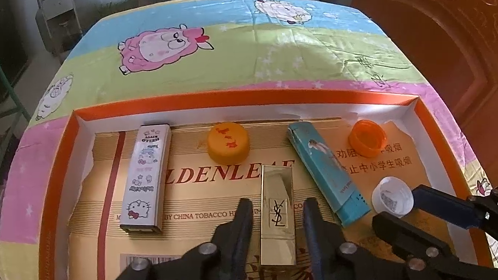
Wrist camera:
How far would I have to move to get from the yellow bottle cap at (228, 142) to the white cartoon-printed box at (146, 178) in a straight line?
5.9 cm
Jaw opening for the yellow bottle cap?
2.9 cm
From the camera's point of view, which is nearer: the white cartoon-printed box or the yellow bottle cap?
The white cartoon-printed box
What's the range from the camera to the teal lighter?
14.1 cm
